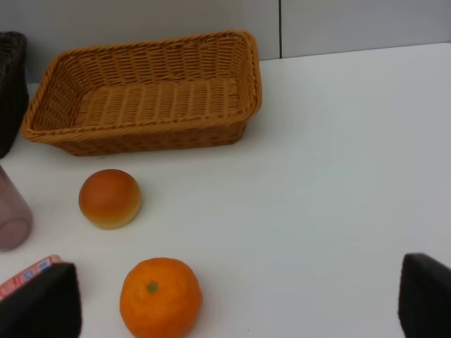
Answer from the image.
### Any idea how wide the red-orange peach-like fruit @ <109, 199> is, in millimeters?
67

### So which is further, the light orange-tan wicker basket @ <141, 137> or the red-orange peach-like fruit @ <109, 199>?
light orange-tan wicker basket

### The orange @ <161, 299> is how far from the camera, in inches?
14.0

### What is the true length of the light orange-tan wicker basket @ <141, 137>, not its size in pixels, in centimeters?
29.1

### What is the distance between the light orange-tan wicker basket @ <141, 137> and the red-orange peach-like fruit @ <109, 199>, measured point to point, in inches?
4.0

